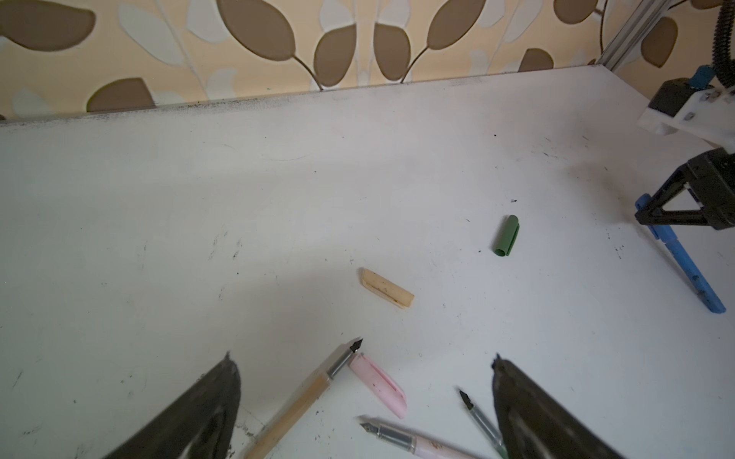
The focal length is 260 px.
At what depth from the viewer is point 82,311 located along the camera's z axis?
0.241 meters

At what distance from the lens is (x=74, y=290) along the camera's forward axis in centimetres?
25.0

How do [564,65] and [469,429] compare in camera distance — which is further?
[564,65]

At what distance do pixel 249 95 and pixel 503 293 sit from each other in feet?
1.619

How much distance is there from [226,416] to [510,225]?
12.88 inches

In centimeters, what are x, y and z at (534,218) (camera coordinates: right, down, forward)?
(22.0, -1.3, 33.5)

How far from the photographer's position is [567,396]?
23.3 centimetres

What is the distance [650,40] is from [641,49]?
1.9cm

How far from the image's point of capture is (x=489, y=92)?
1.602ft

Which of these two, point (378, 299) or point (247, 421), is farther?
point (378, 299)

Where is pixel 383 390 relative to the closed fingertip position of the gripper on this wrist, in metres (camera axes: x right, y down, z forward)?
(0.015, 0.078, 0.124)

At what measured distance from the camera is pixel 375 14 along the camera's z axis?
0.414 metres

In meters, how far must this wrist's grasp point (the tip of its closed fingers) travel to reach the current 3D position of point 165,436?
0.058

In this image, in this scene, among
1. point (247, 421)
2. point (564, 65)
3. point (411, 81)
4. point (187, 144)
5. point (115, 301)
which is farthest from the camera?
point (564, 65)

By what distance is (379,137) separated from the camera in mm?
398

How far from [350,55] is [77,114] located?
0.436 metres

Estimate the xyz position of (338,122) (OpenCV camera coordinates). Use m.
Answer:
(-0.046, -0.160, 0.411)

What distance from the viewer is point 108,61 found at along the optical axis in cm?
36.7

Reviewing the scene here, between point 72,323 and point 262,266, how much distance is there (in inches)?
6.65

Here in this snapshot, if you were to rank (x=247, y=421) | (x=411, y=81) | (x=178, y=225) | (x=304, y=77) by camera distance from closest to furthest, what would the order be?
(x=247, y=421)
(x=178, y=225)
(x=304, y=77)
(x=411, y=81)

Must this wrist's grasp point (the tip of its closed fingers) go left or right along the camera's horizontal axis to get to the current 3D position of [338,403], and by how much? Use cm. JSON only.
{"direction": "left", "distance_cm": 2.3}

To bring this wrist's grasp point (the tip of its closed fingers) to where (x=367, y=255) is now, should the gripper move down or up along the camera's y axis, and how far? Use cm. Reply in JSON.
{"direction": "up", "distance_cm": 2.3}

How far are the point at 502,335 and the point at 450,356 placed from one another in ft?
0.196

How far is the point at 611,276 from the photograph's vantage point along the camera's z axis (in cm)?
29.9

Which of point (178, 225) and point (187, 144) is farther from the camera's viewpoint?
point (187, 144)

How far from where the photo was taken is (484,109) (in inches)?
17.98

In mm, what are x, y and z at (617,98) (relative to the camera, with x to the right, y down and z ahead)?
(499, -243, 509)
